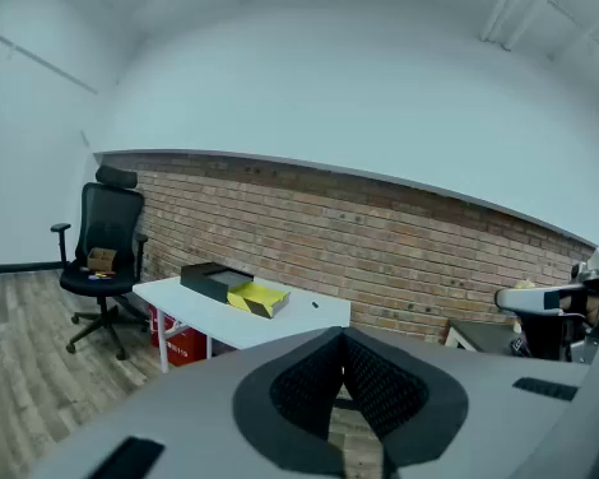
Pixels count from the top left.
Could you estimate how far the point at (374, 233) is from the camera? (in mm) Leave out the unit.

968

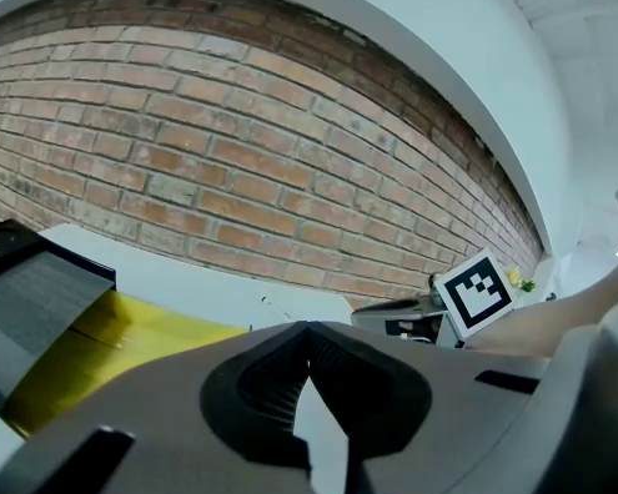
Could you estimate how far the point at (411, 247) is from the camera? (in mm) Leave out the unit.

576

